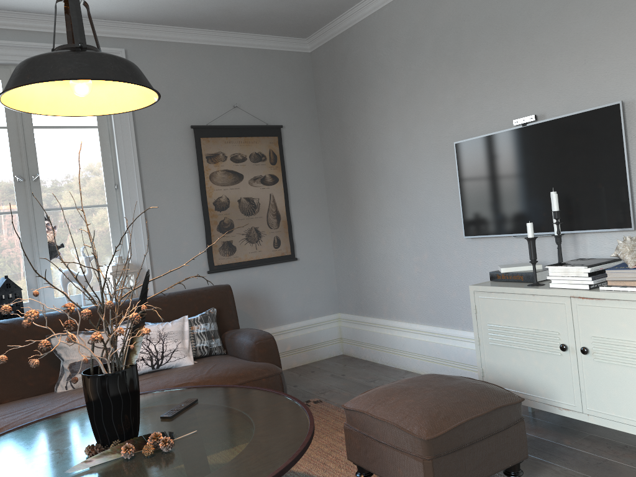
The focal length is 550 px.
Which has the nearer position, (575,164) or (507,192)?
(575,164)

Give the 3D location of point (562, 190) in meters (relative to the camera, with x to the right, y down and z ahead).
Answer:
(1.27, -0.23, 2.87)

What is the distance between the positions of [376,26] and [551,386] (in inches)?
109

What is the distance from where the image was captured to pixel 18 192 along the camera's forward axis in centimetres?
362

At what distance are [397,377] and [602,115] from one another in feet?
7.23

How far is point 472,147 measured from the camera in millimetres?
3349

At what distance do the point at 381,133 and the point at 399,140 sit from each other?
0.70 ft

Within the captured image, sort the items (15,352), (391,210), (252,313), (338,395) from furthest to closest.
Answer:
1. (252,313)
2. (391,210)
3. (338,395)
4. (15,352)

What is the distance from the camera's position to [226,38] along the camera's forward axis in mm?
4362

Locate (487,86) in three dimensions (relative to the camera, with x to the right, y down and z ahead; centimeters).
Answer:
(100, -87, 325)

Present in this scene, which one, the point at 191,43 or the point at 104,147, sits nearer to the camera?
the point at 104,147

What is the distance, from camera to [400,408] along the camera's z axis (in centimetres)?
211

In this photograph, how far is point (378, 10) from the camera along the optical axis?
13.1 ft

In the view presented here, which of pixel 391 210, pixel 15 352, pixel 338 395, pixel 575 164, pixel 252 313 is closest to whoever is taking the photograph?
pixel 575 164

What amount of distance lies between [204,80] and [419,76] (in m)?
1.68

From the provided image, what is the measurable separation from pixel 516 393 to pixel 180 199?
2697 mm

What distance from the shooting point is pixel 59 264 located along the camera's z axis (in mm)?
3742

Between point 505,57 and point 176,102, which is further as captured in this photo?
point 176,102

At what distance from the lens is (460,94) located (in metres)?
3.43

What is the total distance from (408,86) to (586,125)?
54.7 inches

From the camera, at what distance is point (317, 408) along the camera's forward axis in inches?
136

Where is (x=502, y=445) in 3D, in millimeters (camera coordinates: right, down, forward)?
(703, 800, 2097)

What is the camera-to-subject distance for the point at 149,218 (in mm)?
4025
